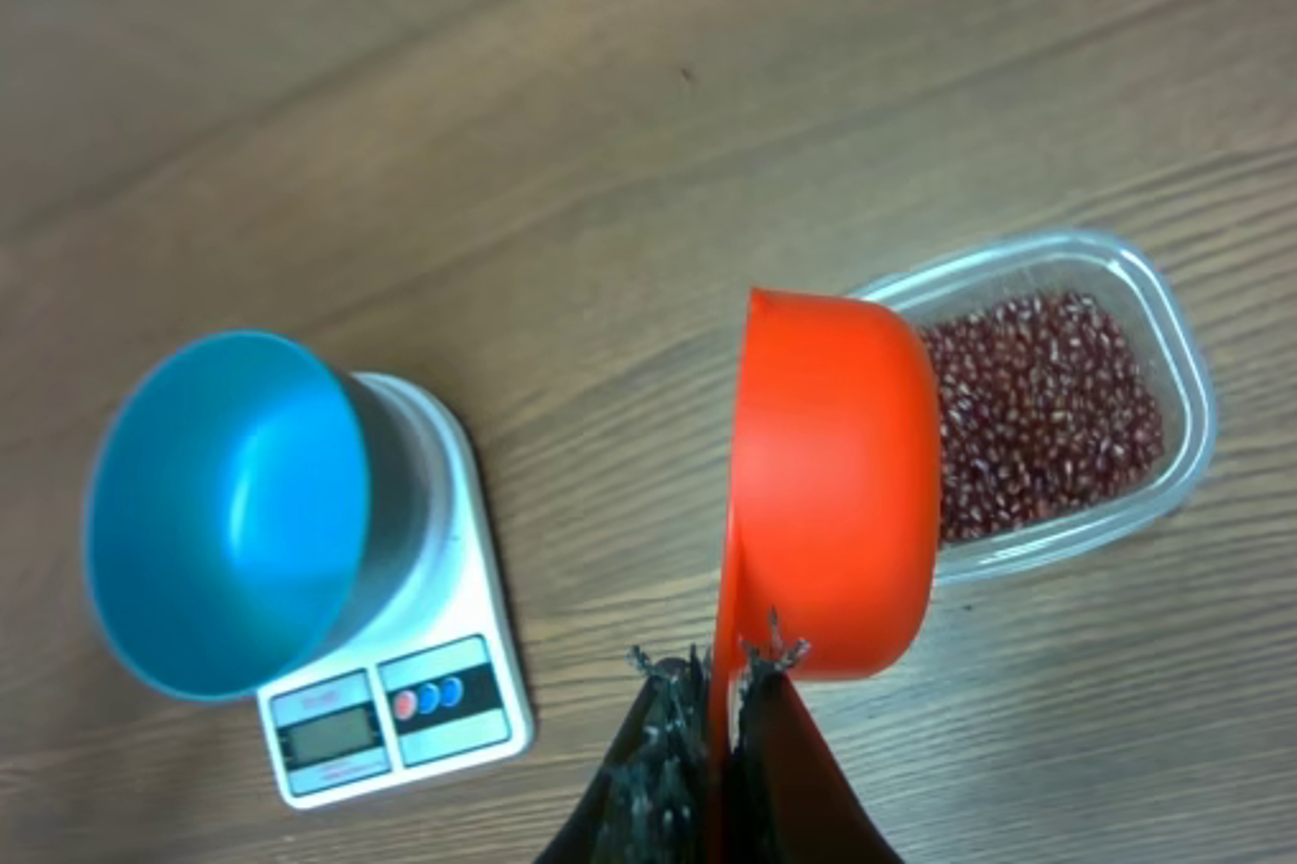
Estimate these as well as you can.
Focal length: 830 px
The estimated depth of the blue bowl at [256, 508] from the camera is 44.3 centimetres.
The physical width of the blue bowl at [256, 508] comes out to 16.8 centimetres.
